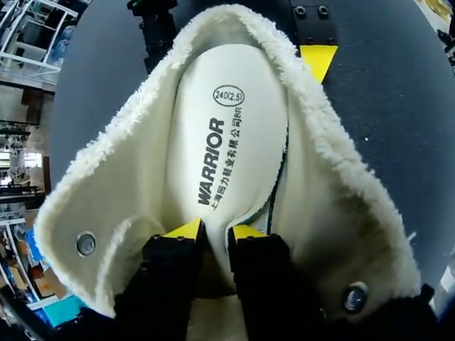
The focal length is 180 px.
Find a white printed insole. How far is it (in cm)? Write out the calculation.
Location: (230, 114)
Edge pixels: (167, 152), (278, 169)
Size in pixels = sqrt((278 - 167)^2 + (169 - 152)^2) = 112 px
Physical size: about 6.2 cm
Depth = focal length * physical size / size in pixels = 180 * 6.2 / 112 = 10.0 cm
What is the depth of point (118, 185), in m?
0.068
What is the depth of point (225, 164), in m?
0.095
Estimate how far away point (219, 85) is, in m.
0.092
